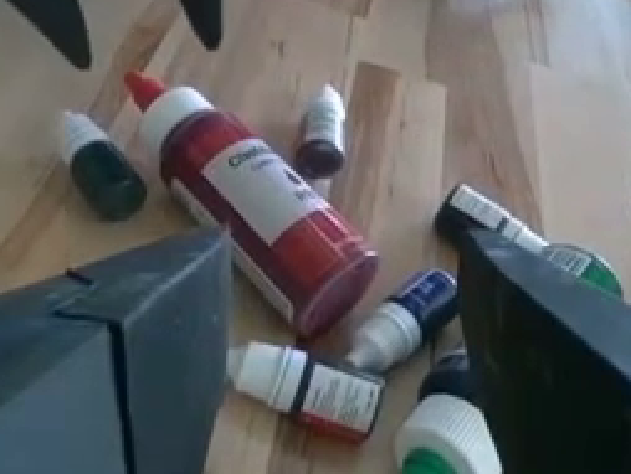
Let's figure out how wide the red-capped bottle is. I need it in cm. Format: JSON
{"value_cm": 3.1}
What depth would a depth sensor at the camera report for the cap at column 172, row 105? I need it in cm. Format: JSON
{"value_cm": 28.0}
